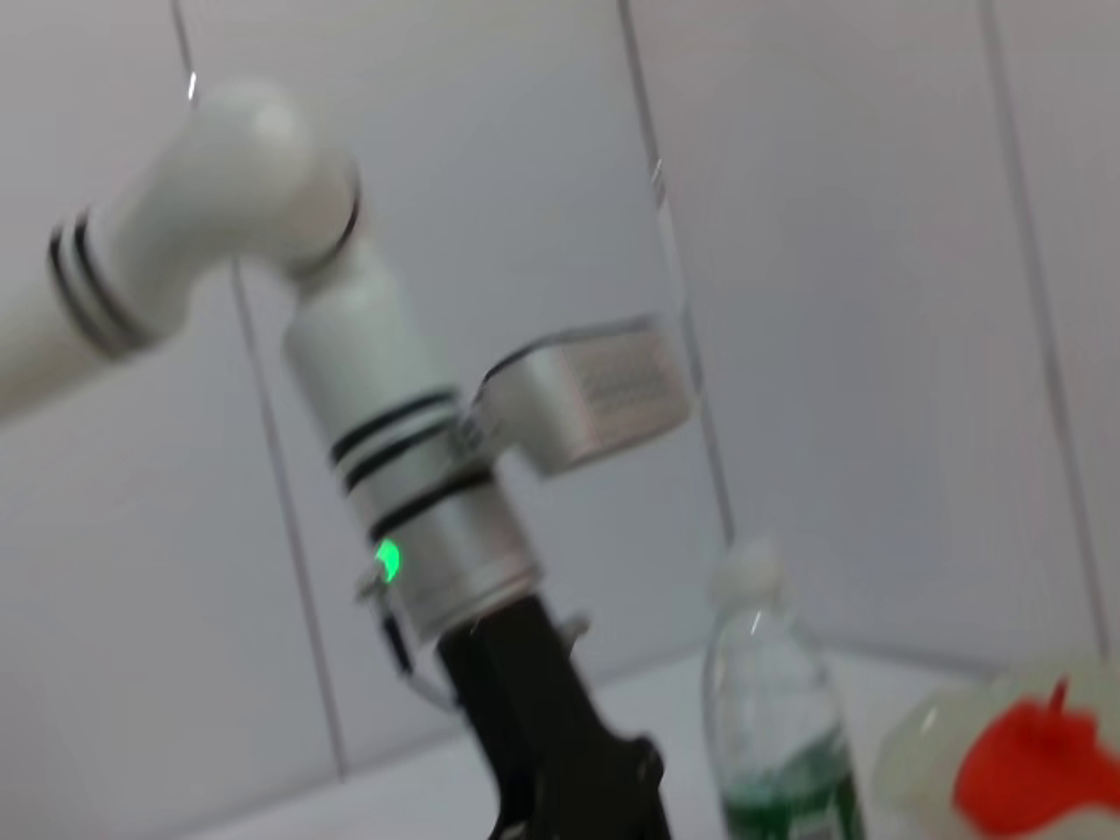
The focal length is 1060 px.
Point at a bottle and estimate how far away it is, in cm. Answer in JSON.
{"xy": [770, 718], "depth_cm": 44.0}
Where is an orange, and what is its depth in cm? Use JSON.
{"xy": [1033, 763], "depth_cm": 47.4}
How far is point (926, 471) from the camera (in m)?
0.786
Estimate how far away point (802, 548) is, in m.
0.947
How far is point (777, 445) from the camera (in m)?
0.943
